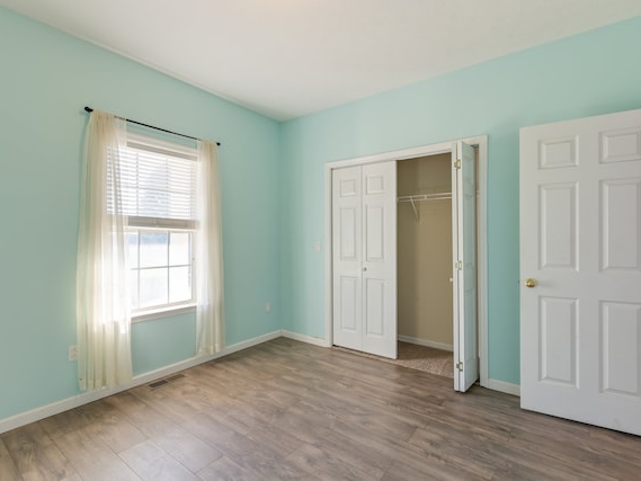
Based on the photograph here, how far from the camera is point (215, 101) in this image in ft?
11.6

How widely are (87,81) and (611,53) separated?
165 inches

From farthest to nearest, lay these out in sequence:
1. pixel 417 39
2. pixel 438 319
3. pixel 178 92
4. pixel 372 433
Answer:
pixel 438 319 → pixel 178 92 → pixel 417 39 → pixel 372 433

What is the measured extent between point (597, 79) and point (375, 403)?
3.13 metres

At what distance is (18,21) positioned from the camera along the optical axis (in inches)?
86.5

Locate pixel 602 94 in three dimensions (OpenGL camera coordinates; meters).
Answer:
(2.19, 1.14, -2.49)

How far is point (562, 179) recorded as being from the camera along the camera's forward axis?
7.84ft

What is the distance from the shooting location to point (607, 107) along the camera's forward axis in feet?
8.08

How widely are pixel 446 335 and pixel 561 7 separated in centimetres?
330

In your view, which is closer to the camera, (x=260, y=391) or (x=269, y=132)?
(x=260, y=391)

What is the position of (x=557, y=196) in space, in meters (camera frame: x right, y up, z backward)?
(1.79, 0.33, -2.41)

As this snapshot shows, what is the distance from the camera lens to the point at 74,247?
96.4 inches

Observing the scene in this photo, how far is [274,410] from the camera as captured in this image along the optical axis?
2.46m

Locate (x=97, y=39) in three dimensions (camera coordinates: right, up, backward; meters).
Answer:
(-1.87, 1.68, -2.52)

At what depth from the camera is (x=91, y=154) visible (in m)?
2.49

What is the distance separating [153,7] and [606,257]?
367 cm

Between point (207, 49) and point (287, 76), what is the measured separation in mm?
803

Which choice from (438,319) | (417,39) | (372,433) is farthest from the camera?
(438,319)

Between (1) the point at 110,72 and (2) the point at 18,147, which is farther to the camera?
(1) the point at 110,72

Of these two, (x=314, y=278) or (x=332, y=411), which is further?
(x=314, y=278)

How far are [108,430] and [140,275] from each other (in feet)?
4.27

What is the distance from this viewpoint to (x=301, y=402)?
8.51 feet

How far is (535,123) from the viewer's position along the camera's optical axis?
2.71 meters
